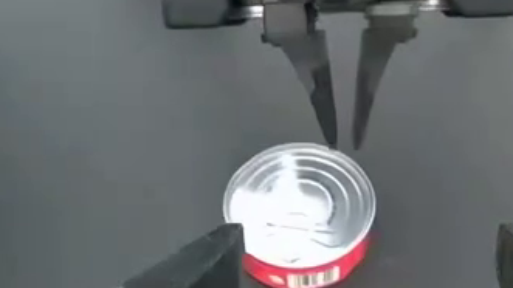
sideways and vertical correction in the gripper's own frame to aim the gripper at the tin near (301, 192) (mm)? 22 left and 61 down
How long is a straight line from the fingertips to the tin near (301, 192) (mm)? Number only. 189
